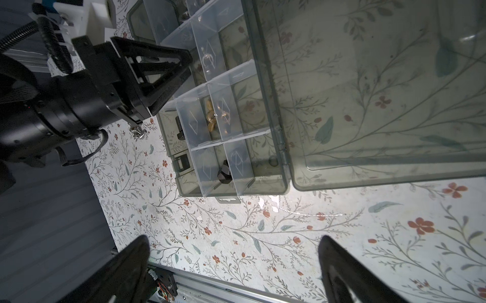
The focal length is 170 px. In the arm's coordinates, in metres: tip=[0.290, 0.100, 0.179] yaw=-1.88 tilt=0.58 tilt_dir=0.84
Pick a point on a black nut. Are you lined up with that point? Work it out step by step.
Black nut: pixel (224, 173)
Where the gripper would land: (288, 170)
Gap right in the image: about -0.106 m
Gap up in the image: about -0.033 m
Image right, in the arm's axes = (cos(yaw), sin(yaw)) = (cos(-1.88), sin(-1.88)) = (-0.304, -0.953)
Image up, in the arm's axes = (-sin(yaw), cos(yaw)) = (0.953, -0.304)
Move = gap right * image right + gap up * image up = -0.106 * (-0.304, -0.953) + (-0.033) * (0.953, -0.304) = (0.001, 0.111) m
Target = tip + move = (0.290, 0.100) + (0.001, 0.111) = (0.291, 0.211) m
Distance to move = sqrt(0.001^2 + 0.111^2) = 0.111 m
Lined up (within 0.02 m)? 0.111 >= 0.02, so no
